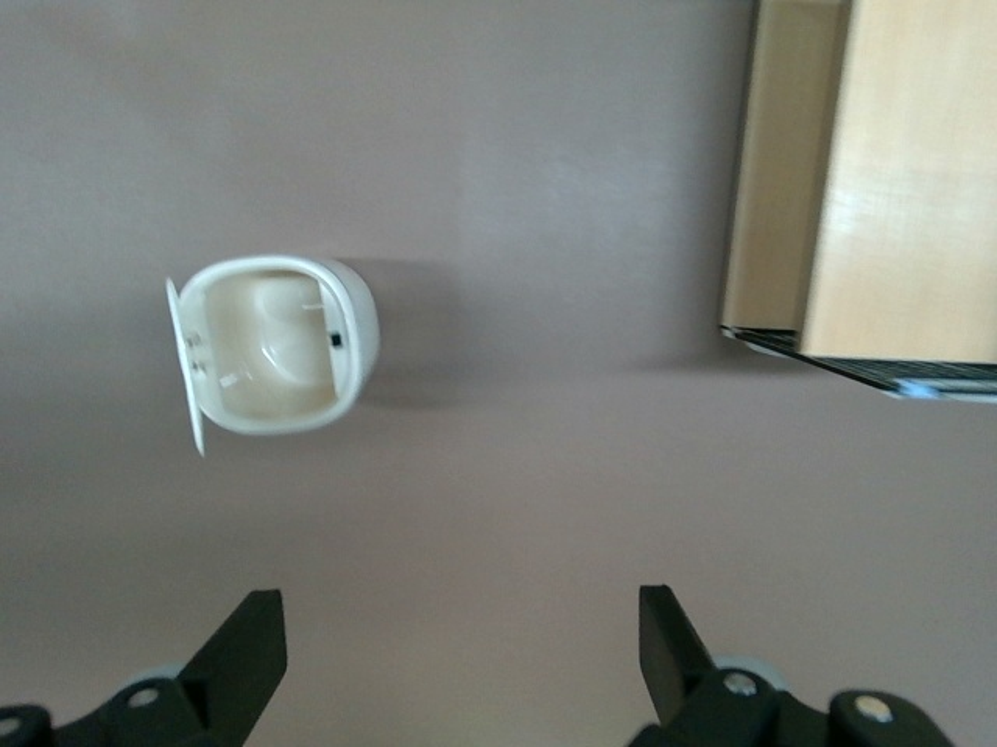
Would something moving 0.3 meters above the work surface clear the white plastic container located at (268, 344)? yep
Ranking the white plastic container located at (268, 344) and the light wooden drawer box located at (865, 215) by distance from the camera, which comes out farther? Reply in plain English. The farther one is the white plastic container.
